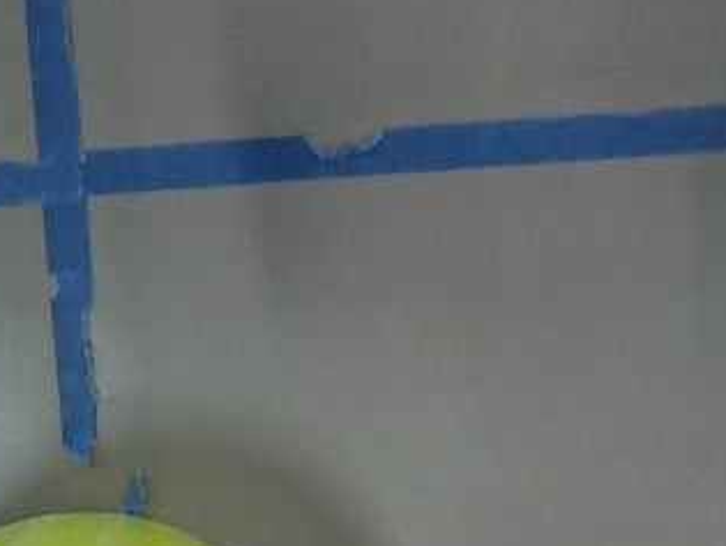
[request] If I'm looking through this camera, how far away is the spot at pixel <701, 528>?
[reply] 25.5 cm
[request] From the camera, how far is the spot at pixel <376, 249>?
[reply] 23.8 cm
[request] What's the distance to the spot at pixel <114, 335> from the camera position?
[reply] 23.5 cm
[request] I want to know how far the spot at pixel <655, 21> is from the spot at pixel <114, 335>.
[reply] 13.5 cm
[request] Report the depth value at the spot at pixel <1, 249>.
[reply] 22.9 cm
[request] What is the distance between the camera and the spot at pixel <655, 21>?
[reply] 23.6 cm
